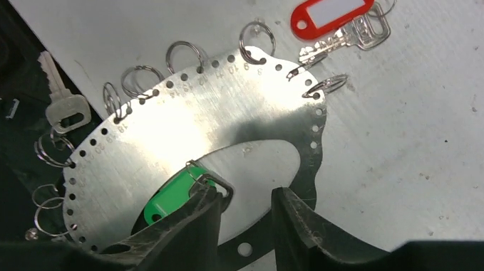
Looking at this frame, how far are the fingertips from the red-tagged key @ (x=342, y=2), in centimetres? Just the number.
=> 11.9
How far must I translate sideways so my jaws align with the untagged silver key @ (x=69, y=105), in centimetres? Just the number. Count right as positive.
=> -10.9
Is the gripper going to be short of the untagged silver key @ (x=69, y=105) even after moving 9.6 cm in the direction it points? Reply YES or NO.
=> NO
